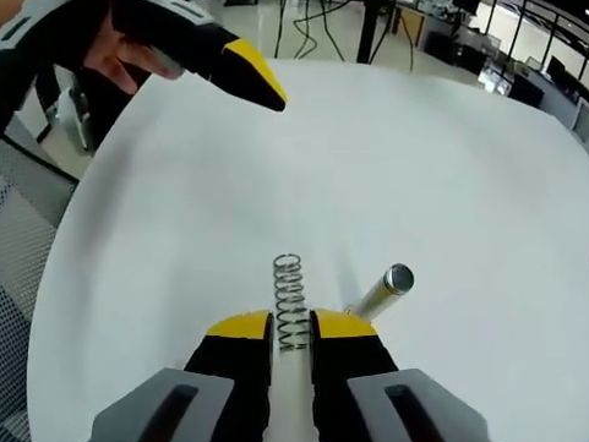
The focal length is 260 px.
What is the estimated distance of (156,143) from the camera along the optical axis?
0.688 feet

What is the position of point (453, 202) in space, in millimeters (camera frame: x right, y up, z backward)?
(138, 13, -194)

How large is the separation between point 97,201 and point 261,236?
0.138 meters

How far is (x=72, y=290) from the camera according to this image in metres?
0.117

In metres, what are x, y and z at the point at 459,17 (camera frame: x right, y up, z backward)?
(2.848, 3.267, -2.622)

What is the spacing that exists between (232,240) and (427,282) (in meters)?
0.127

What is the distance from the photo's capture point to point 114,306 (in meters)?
0.118

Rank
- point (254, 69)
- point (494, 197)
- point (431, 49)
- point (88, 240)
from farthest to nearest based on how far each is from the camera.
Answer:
point (431, 49), point (494, 197), point (88, 240), point (254, 69)

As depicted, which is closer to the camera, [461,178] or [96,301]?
[96,301]

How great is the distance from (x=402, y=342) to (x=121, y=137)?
0.972 ft

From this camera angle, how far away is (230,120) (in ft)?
0.783

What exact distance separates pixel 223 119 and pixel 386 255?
0.648 ft

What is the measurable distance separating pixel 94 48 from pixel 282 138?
18.1cm

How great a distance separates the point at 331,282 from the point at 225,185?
101 mm

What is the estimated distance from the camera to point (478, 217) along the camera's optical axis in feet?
0.609

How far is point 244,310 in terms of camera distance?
0.130 metres

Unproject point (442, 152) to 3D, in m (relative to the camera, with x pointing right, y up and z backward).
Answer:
(0.161, 0.070, -0.240)

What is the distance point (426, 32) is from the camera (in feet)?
9.956

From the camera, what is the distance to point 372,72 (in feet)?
1.214

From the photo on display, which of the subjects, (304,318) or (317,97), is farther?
(317,97)

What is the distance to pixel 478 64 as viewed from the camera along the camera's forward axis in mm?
2994

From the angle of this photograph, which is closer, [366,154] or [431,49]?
[366,154]

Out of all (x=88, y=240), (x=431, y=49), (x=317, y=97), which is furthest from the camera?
(x=431, y=49)
